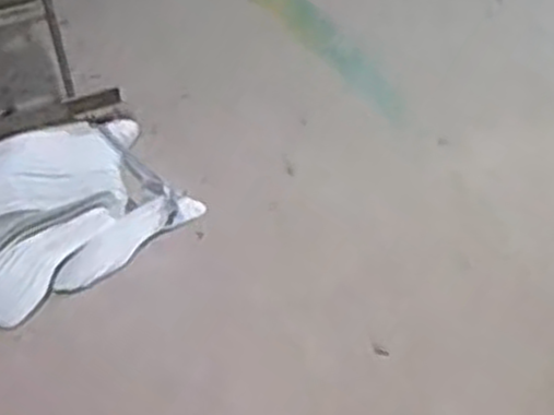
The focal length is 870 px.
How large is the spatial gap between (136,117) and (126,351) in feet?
2.292

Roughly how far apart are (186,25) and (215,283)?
39.43 inches

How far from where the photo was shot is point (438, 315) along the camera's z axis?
4.634 feet

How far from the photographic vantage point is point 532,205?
1.627 m

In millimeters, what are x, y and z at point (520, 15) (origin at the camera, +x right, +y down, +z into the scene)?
(642, -505, 2297)

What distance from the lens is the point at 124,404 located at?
4.144 ft

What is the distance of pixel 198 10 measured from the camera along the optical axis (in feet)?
7.647

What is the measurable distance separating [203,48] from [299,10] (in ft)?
1.020

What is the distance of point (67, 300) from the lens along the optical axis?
146.0cm

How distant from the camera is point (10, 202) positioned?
5.121 feet

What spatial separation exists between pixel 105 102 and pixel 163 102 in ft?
0.634

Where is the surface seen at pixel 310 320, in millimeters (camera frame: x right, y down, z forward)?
(54, 180, 1388)

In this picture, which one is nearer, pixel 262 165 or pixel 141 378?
pixel 141 378

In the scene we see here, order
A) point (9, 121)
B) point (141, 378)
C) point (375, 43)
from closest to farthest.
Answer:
point (141, 378), point (9, 121), point (375, 43)

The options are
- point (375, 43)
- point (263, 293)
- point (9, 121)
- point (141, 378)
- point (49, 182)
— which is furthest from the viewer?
point (375, 43)

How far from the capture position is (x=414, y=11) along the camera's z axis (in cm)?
234.7

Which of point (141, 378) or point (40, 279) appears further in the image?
point (40, 279)

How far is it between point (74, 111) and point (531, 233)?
36.50 inches

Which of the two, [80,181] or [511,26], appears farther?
[511,26]

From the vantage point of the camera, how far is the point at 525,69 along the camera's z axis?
2.088 metres

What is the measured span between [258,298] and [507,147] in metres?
0.688

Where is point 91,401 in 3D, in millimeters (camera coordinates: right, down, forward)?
(-270, 282, 1270)

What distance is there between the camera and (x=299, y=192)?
5.539ft
